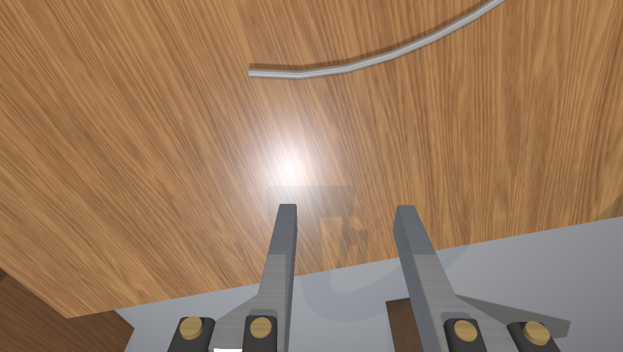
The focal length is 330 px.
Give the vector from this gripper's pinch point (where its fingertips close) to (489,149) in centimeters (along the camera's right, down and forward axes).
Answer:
(16.2, -4.1, 21.1)

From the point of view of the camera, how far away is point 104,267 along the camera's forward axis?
435 millimetres

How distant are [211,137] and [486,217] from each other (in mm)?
311

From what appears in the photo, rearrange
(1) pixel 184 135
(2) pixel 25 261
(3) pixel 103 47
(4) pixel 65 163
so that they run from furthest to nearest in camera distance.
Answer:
1. (2) pixel 25 261
2. (4) pixel 65 163
3. (1) pixel 184 135
4. (3) pixel 103 47

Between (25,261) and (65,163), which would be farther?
(25,261)

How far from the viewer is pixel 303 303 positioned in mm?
1588

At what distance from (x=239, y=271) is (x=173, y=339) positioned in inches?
15.13

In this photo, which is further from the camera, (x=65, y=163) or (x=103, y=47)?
(x=65, y=163)

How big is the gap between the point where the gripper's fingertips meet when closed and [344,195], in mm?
248

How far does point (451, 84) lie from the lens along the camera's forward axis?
0.29 metres

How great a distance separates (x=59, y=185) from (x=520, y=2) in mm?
460

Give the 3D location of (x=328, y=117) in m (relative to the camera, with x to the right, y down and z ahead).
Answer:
(0.015, -0.054, 0.307)

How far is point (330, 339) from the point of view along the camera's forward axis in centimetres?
177.8

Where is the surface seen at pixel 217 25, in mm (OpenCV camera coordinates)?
(-74, -118, 261)

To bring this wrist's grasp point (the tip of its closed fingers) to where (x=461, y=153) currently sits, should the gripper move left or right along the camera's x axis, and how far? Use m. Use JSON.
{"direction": "right", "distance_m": 0.136}

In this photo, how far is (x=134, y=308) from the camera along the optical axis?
5.331 ft

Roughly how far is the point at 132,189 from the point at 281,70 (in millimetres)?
212

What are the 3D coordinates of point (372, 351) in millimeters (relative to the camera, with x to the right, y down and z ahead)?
(340, 975, 1852)

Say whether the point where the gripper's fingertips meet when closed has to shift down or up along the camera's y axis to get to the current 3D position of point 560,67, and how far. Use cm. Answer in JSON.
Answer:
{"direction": "up", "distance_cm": 10.5}

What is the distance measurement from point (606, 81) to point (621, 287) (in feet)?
5.79

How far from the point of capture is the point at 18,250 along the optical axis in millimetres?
417

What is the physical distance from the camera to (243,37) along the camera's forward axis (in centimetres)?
26.6

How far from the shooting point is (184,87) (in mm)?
291

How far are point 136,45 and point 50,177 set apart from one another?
0.19 metres

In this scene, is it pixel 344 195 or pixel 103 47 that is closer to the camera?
pixel 103 47

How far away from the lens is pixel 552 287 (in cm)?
150.3

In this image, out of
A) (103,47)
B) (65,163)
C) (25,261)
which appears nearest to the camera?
(103,47)
